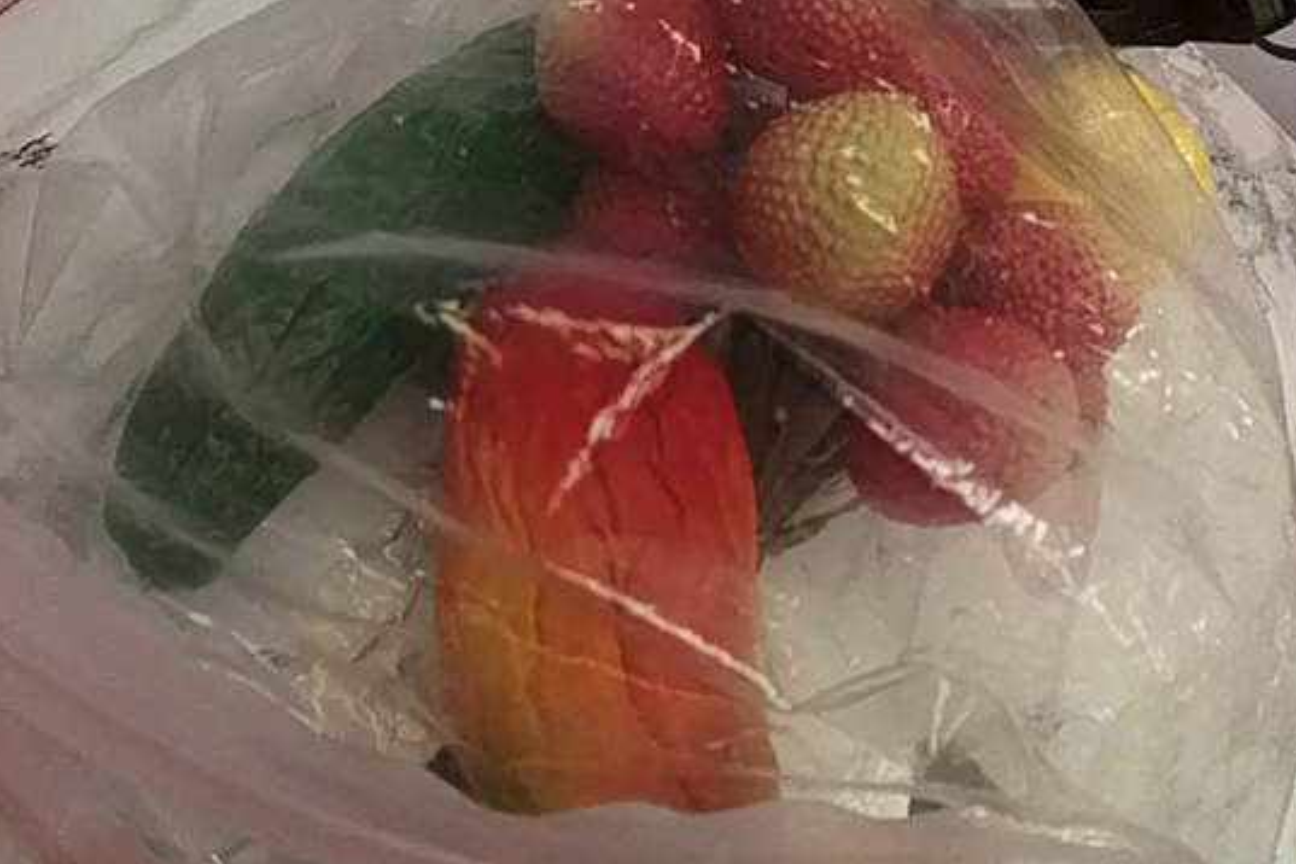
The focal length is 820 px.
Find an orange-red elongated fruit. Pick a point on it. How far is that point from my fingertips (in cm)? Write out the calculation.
Where the fingertips would meet: at (698, 783), depth ≈ 9.3 cm
Orange-red elongated fruit: at (597, 556), depth ≈ 10.4 cm
Forward = object depth - fingertip depth = 10.4 - 9.3 = 1.1 cm
Right of the fingertips ≈ -1.3 cm
Down from the fingertips ≈ -2.8 cm
Straight-line distance = sqrt(forward^2 + right^2 + down^2) = sqrt(1.1^2 + (-1.3)^2 + (-2.8)^2) = 3.3 cm
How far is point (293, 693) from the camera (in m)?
0.116
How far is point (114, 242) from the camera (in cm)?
14.6
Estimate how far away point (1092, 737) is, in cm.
15.1
